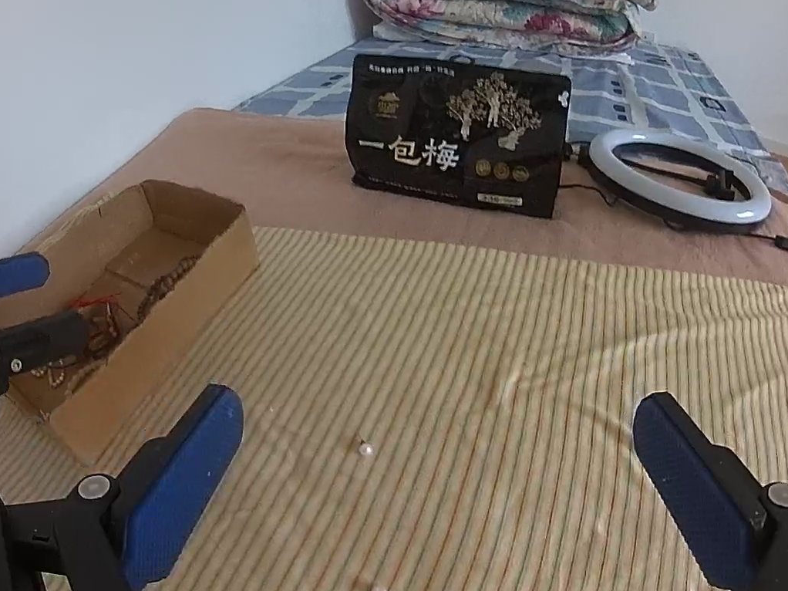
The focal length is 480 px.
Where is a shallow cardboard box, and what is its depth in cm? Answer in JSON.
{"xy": [131, 238], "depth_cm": 43.3}
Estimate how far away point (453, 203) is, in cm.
51.1
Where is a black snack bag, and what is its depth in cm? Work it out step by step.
Position in the image: (466, 133)
Edges: (445, 201), (464, 62)
Span in pixels = sqrt((464 - 445)**2 + (201 - 62)**2) = 140 px
True span ~ 14.7 cm
Distance = focal length * true span / span in pixels = 480 * 14.7 / 140 = 50.4 cm
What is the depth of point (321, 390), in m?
0.314
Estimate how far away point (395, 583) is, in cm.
21.1
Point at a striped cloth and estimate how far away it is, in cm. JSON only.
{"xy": [543, 579], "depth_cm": 21.0}
